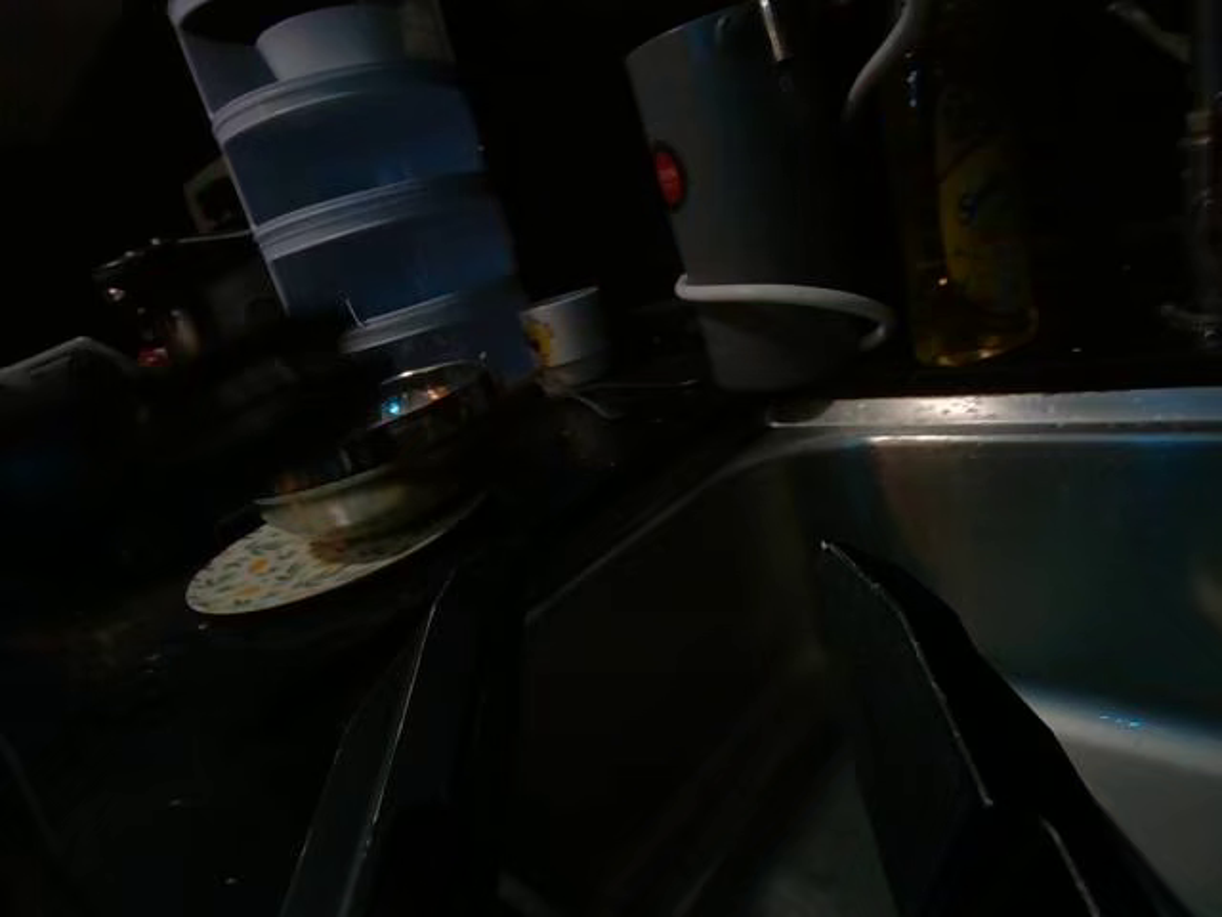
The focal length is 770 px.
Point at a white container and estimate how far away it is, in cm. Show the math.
Position in the image: (358, 33)
Edge pixels: (261, 51), (400, 27)
Apparent size = sqrt((400 - 261)^2 + (51 - 27)^2) = 141 px
Physical size ≈ 12.8 cm
Distance = focal length * physical size / apparent size = 770 * 12.8 / 141 = 69.9 cm
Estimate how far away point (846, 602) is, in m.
0.097
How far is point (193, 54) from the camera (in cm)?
69.1
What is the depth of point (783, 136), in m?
0.481
